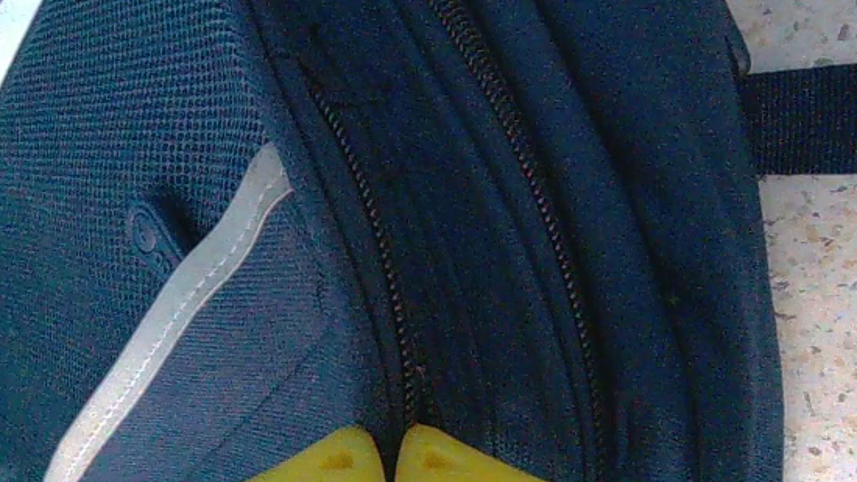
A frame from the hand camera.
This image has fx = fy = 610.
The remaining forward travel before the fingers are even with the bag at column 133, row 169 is 61 millimeters.
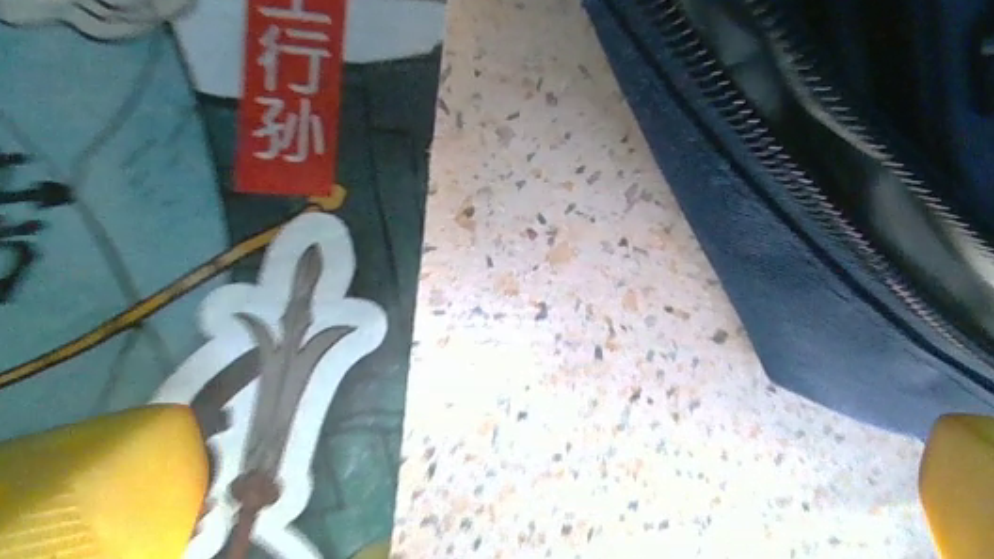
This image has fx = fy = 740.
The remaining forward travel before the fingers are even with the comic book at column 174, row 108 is 22 millimeters.
